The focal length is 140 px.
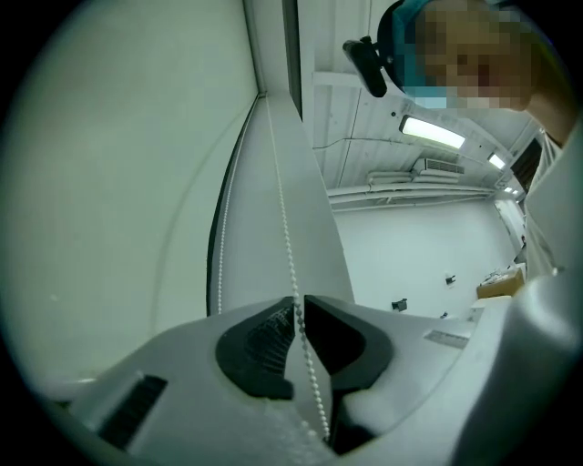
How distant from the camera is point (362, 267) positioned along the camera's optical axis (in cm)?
160.0

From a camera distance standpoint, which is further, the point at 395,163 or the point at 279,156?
the point at 395,163

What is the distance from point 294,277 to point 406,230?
2291 mm

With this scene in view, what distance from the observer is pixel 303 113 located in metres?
0.93

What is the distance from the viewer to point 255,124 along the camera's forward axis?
45.8 centimetres

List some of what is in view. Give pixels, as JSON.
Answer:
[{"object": "white beaded blind chain", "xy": [283, 215]}]

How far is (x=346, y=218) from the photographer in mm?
1889

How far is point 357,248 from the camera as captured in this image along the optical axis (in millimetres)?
1706

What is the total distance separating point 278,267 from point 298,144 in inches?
13.81

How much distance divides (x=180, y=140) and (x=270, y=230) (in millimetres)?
196

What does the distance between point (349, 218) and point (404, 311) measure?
145.4 centimetres

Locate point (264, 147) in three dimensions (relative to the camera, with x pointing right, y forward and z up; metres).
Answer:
(-0.088, 0.368, 0.254)

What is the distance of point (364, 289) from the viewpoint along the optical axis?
4.871 ft

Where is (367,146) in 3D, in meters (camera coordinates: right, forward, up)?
(0.865, 1.350, 1.023)

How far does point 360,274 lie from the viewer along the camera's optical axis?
156.6 cm

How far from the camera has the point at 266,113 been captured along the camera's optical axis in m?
0.51

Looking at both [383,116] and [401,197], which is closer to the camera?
[383,116]

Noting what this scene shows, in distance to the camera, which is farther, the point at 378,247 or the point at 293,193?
the point at 378,247
